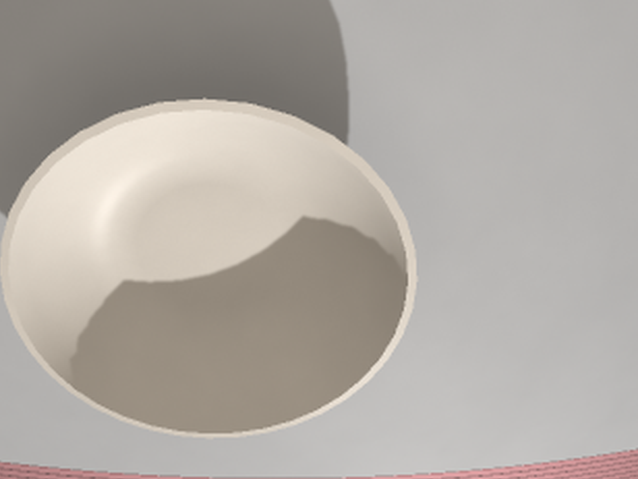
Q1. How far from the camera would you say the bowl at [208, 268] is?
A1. 20.8 cm

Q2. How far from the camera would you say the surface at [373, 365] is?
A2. 19.9 cm

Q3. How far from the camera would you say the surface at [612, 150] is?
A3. 20.6 cm

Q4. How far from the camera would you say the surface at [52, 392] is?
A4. 24.1 cm

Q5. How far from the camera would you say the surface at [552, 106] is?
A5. 19.4 cm

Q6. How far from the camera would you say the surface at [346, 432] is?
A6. 27.7 cm

